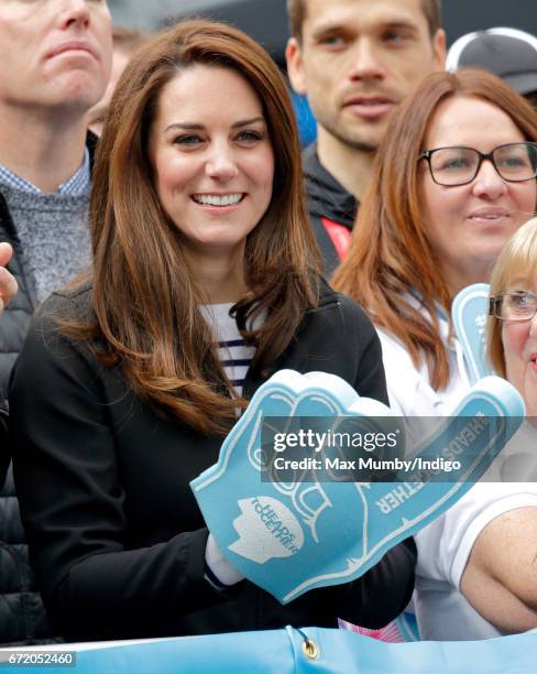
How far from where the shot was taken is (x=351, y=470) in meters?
3.61

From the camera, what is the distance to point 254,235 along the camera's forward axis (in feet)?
16.5

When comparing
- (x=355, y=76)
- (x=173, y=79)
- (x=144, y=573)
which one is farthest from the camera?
(x=355, y=76)

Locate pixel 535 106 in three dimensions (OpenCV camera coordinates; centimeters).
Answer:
(75, -65, 759)

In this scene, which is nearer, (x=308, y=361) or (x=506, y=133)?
(x=308, y=361)

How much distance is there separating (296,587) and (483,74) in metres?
2.74

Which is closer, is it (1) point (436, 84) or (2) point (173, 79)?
(2) point (173, 79)

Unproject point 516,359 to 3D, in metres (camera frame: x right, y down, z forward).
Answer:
(0.43, 0.04, 4.66)

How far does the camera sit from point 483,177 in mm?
6023

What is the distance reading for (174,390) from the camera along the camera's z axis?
4.31 m

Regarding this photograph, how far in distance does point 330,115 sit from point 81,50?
1542 millimetres

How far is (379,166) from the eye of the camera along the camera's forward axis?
627 centimetres

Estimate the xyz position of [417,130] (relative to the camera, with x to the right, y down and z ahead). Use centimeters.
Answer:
(34, -47, 617)

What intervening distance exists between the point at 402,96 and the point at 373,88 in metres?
0.09

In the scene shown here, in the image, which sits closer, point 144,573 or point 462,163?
point 144,573

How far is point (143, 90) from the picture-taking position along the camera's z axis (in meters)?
4.77

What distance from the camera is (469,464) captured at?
3521 mm

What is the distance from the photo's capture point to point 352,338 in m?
4.75

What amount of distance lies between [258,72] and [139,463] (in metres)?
0.85

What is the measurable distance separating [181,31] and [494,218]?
1357mm

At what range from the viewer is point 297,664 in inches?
133

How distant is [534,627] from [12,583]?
4.15ft

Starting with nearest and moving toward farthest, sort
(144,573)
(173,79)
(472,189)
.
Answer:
(144,573) → (173,79) → (472,189)
